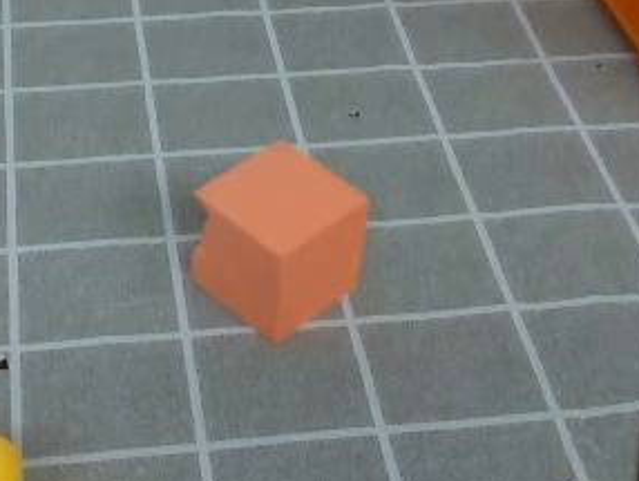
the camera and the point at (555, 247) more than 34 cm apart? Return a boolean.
True
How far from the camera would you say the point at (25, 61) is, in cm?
It's about 49.8 cm away.
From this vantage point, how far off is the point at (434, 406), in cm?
39.6 cm from the camera.
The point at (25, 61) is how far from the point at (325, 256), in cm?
Around 16.5 cm, point to point.
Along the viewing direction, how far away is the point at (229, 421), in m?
Looks like 0.385 m.
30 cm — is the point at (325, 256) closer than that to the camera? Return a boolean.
False
